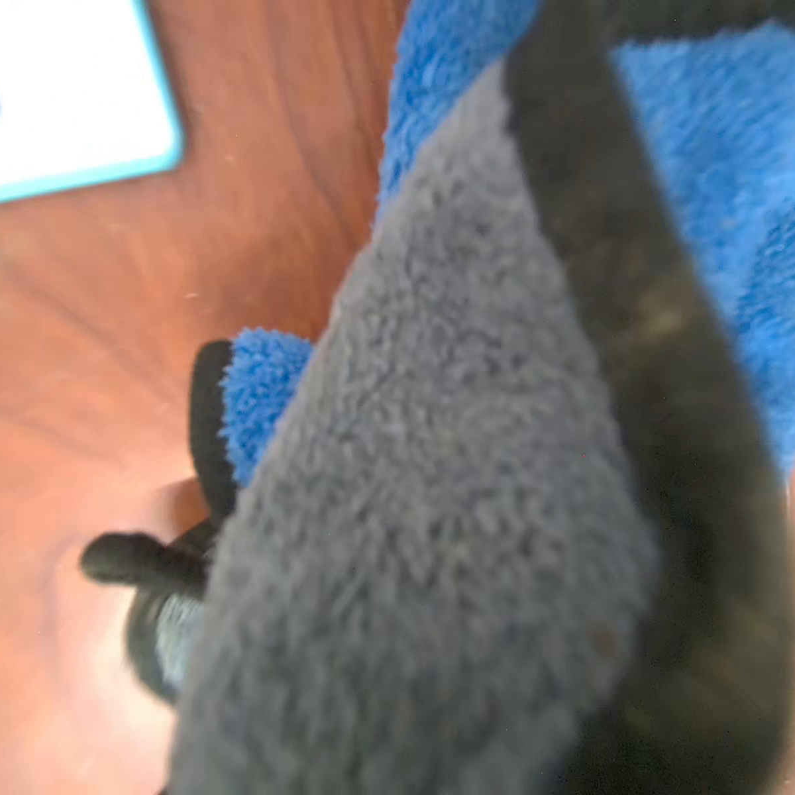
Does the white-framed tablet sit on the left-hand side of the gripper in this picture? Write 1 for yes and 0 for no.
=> 1
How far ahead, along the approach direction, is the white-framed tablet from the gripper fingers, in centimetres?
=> 3.8 centimeters
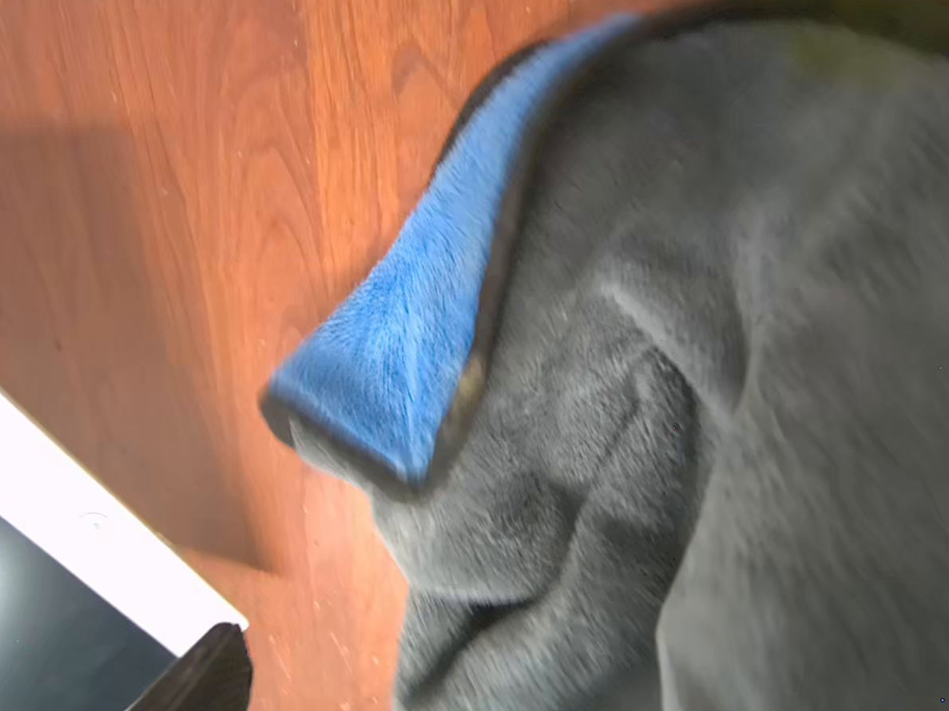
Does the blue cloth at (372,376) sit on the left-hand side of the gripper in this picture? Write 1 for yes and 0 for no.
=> 1
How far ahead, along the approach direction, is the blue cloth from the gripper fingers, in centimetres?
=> 7.4 centimeters
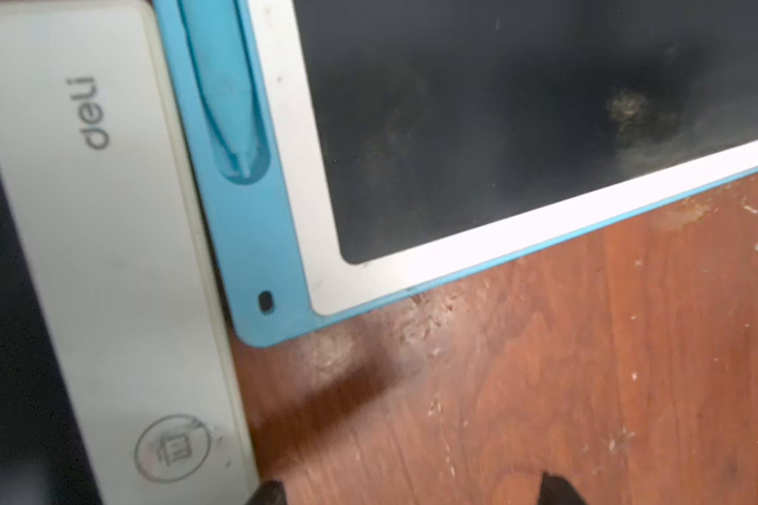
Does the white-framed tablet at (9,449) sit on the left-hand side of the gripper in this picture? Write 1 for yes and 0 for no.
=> 1
